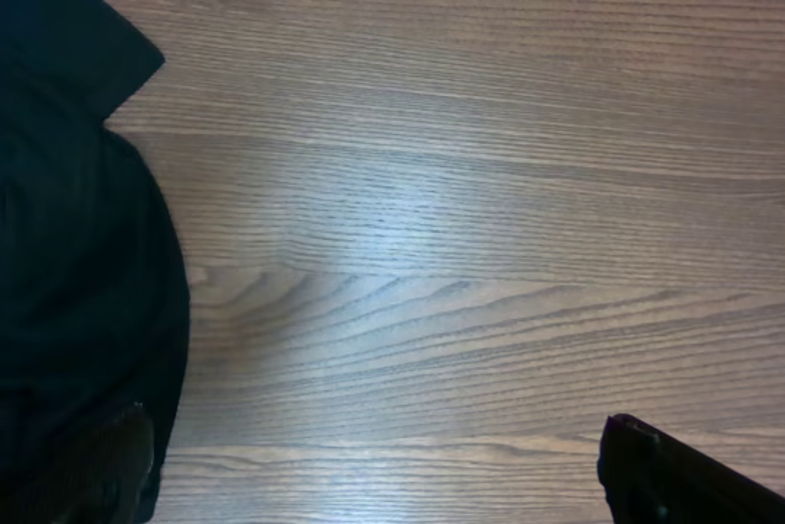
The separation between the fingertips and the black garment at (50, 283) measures 0.28 meters.
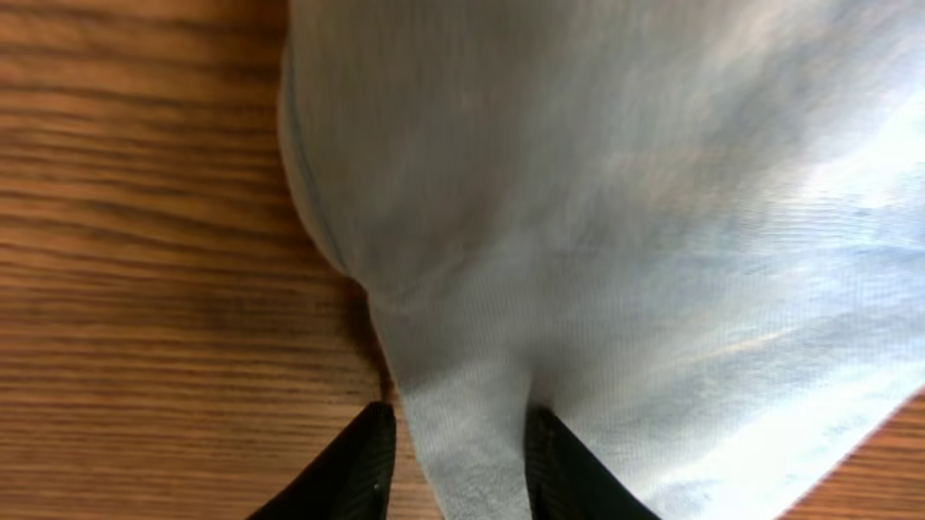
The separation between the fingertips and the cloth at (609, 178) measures 0.06 meters.
